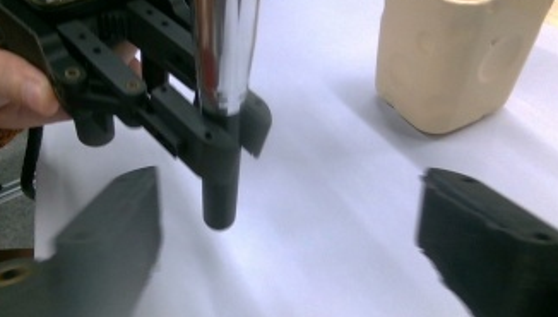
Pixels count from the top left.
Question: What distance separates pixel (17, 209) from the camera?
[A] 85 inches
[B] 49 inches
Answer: [B] 49 inches

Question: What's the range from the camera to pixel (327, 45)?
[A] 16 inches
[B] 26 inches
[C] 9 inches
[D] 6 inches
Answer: [A] 16 inches

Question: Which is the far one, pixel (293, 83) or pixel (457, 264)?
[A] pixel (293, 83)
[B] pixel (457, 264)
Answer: [A] pixel (293, 83)

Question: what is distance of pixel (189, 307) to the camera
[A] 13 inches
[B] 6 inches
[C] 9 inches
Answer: [C] 9 inches

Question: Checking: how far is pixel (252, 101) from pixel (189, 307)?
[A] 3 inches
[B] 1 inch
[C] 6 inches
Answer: [C] 6 inches

